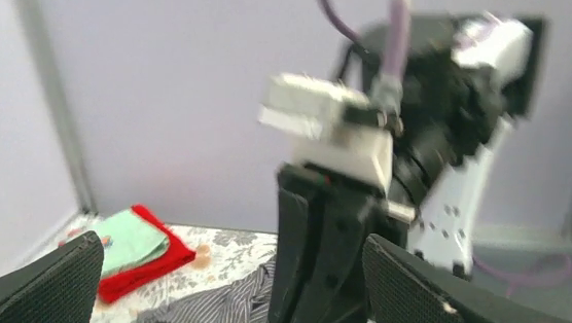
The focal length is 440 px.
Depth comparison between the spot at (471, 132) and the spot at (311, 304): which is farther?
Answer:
The spot at (471, 132).
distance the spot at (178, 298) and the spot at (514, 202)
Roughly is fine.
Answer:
62 cm.
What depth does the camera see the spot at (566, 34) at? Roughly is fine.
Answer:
70 cm.
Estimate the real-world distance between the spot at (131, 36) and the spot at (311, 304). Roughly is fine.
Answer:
76 cm.
